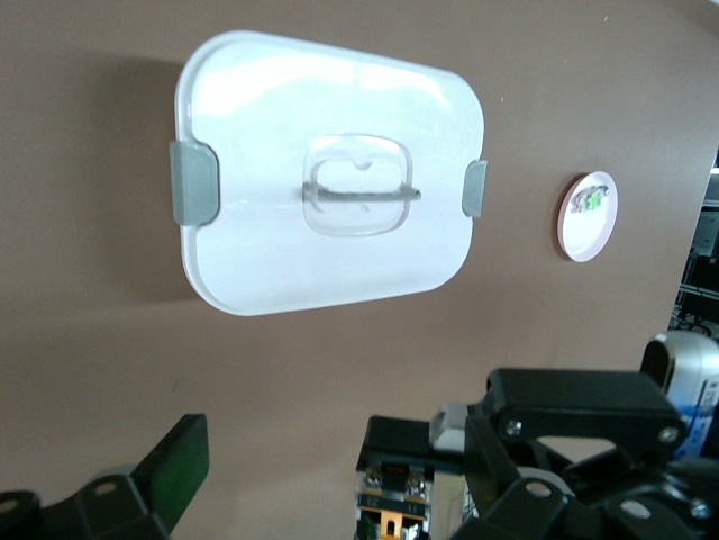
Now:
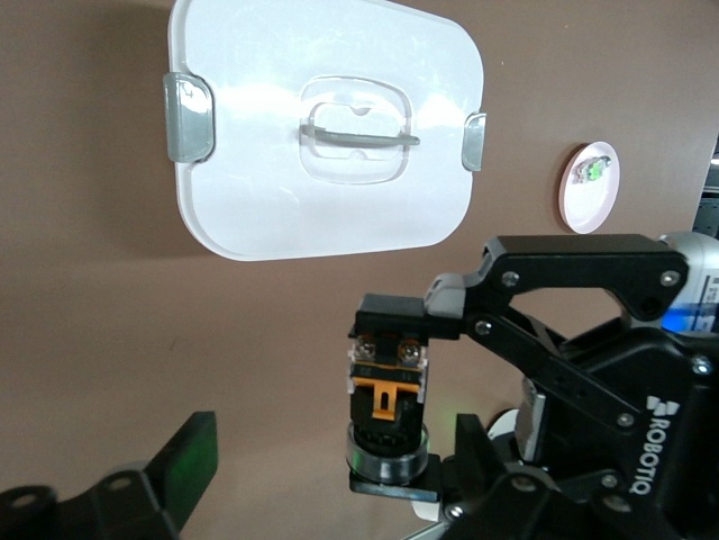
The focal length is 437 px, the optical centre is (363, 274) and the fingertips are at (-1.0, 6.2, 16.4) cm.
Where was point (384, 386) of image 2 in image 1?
[391, 515]
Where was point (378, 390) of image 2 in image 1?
[384, 518]
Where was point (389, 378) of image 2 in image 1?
[395, 509]
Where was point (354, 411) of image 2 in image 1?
[361, 532]
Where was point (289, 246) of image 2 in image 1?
[292, 300]
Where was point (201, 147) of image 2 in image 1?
[206, 211]
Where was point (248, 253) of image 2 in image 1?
[252, 308]
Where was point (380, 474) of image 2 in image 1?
out of view
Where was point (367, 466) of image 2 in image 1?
out of view
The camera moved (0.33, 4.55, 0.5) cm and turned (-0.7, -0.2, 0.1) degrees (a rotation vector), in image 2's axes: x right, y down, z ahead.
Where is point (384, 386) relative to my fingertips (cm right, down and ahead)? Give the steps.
In image 1: (391, 515)
Lens distortion: small
With the camera's turn undone = (391, 515) rotated by (0.7, 0.2, -0.1) degrees = (393, 508)
Shift in y = 508 − 386 = 122 px
Pixels from centre = 508 − 274 = 234 px
Depth = (focal length × move down − pixels from centre × move ahead) ÷ shift = (437 × 4.55 − 234 × 0.5) ÷ 122 = (1988.35 − 117) ÷ 122 = 1871.35 ÷ 122 = 15.3 cm
Right of the camera = (x − centre x) × depth ÷ focal length = (384 − 363) × 15.3 ÷ 437 = 0.7 cm
Down from the camera = (y − centre y) × depth ÷ focal length = (386 − 274) × 15.3 ÷ 437 = 3.9 cm
From the fingertips = (right, down, depth) − fingertips = (0.7, 3.9, 15.3) − (-1.0, 6.2, 16.4) = (1.7, -2.3, -1.1) cm
Between the fingers? no
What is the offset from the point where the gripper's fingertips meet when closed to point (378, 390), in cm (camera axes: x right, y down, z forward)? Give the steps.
In image 1: (384, 518)
Lens distortion: small
With the camera's turn undone = (384, 518) rotated by (0.7, 0.2, -0.1) degrees = (386, 511)
Shift in y = 511 − 390 = 121 px
Pixels from centre = 511 − 274 = 237 px
Depth = (focal length × move down − pixels from centre × move ahead) ÷ shift = (437 × 4.55 − 237 × 0.5) ÷ 121 = (1988.35 − 118.5) ÷ 121 = 1869.85 ÷ 121 = 15.5 cm
Right of the camera = (x − centre x) × depth ÷ focal length = (378 − 363) × 15.5 ÷ 437 = 0.5 cm
Down from the camera = (y − centre y) × depth ÷ focal length = (390 − 274) × 15.5 ÷ 437 = 4.1 cm
From the fingertips = (right, down, depth) − fingertips = (0.5, 4.1, 15.5) − (-1.0, 6.2, 16.4) = (1.5, -2.1, -0.9) cm
Between the fingers? no
